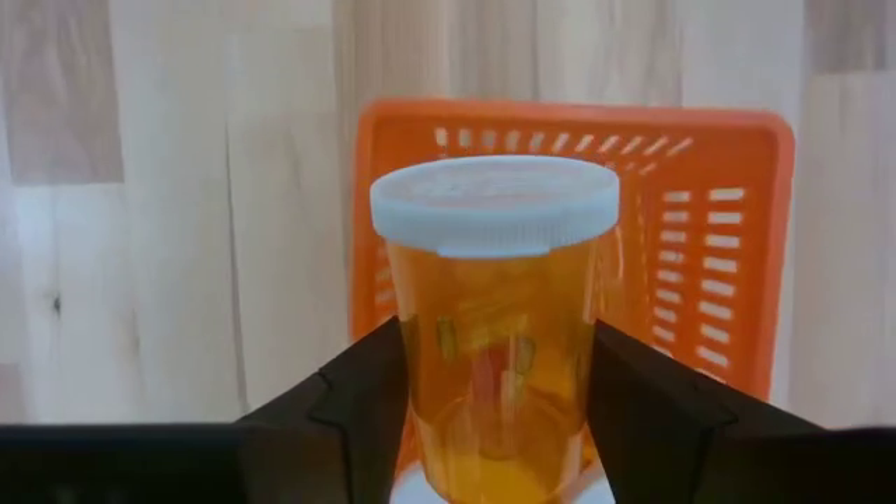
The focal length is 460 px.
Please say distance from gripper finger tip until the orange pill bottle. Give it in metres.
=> Approximately 0.031 m.
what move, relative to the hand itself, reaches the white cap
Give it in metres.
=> Left 0.004 m / up 0.039 m / back 0.028 m.
